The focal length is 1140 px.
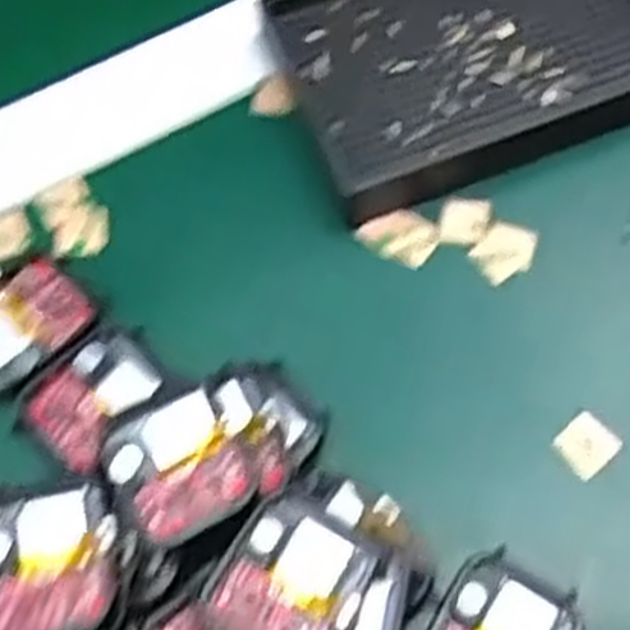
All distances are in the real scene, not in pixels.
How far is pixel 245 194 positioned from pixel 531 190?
0.10m

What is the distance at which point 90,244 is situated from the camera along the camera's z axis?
1.287ft

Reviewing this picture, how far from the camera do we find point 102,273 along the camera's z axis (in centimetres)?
38.7

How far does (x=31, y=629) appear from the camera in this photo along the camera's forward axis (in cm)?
31.9

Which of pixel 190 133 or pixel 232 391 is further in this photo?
pixel 190 133

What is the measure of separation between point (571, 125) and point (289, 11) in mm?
110

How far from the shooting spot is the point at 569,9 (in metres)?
0.41

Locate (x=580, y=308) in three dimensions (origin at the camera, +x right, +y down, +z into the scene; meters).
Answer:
(0.088, -0.003, 0.376)

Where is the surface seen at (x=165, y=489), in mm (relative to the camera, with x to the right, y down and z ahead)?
(-42, 48, 332)

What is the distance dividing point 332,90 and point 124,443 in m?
0.14

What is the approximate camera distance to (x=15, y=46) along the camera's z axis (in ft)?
1.81

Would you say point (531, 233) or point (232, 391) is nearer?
point (232, 391)

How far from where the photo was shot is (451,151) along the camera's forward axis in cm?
38.9

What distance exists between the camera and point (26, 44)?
1.822ft

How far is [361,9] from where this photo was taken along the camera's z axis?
0.41 m

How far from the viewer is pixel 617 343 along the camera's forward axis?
1.220 feet

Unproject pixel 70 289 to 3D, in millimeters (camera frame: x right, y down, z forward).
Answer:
(-80, -9, 377)

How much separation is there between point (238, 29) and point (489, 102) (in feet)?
0.33

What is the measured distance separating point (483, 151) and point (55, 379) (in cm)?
16.0

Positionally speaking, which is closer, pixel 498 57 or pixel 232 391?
pixel 232 391

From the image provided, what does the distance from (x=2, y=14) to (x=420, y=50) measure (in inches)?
9.34
